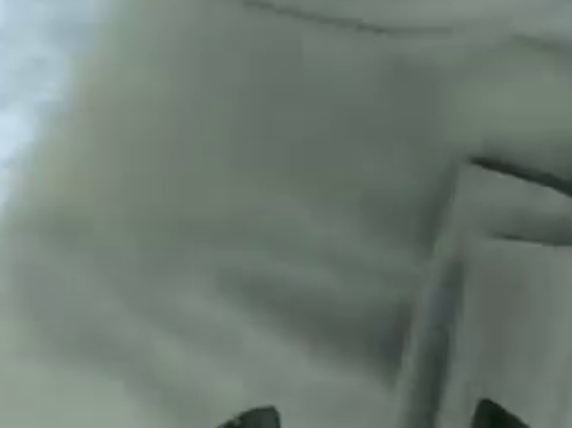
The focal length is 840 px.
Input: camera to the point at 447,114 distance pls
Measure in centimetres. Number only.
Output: 14.4
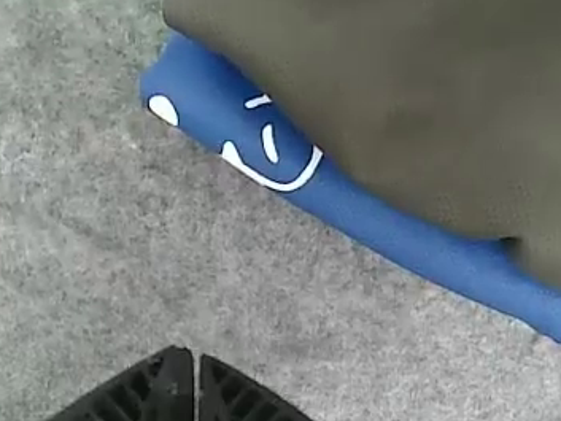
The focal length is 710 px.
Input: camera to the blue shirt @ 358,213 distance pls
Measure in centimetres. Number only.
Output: 19.8
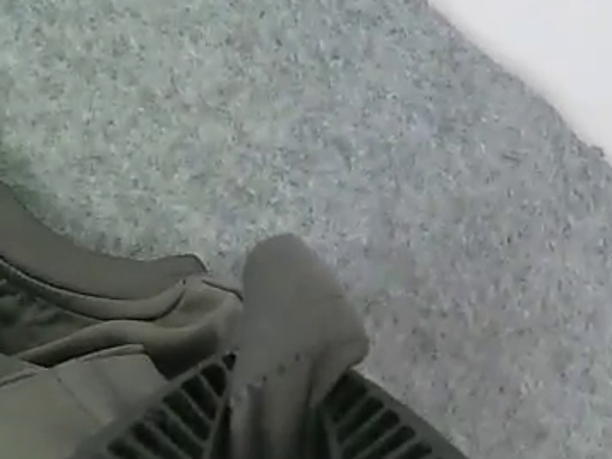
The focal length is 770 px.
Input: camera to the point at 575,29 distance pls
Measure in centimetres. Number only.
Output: 36.1
